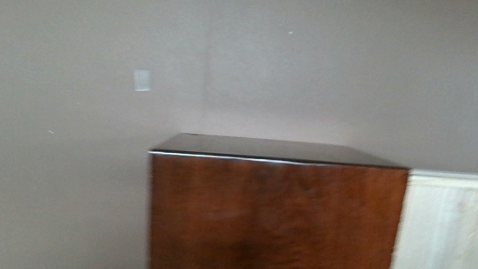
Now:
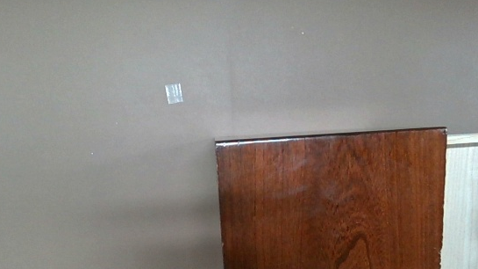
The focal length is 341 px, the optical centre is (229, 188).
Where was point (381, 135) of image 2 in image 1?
[336, 168]
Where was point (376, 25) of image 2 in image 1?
[373, 34]
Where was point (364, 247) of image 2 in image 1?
out of view
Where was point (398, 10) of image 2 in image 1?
[400, 21]
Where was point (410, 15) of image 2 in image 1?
[412, 28]
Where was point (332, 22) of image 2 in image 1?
[325, 25]
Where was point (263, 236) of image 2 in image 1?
[192, 257]
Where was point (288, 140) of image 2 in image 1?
[232, 158]
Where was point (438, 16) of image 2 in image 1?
[443, 34]
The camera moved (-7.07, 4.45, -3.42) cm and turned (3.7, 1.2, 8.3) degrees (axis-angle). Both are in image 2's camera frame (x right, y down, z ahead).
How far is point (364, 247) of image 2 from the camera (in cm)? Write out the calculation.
Same point in image 1: out of view, so can't triangulate
Depth by eye ≈ 38.6 cm
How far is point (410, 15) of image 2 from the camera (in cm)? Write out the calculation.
Same point in image 1: (412, 28)
Lens distortion: small
Without the rotation = (412, 28) rotated by (-3.7, -1.2, -8.3) degrees = (375, 33)
Parallax in x = 375 − 410 = -35 px
Pixels from centre = 375 − 229 = 146 px
Depth = (focal length × move right − pixels from centre × move ahead) / parallax = (341 × (-7.07) − 146 × (-3.42)) / (-35) = (-2410.87 − (-499.32)) / (-35) = -1911.55 / (-35) = 54.6 cm
